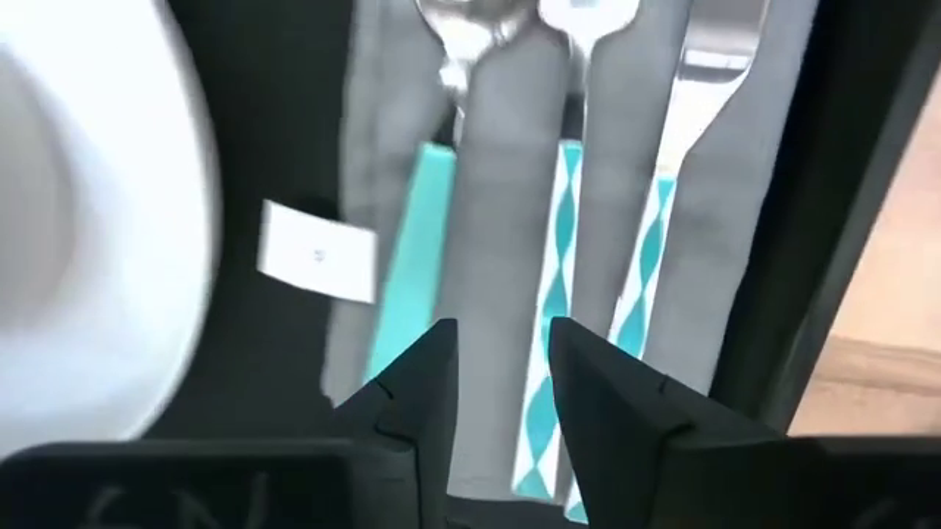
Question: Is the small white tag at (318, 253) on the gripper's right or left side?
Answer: That's left.

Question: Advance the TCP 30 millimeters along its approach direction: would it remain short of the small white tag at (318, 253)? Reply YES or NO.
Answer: YES.

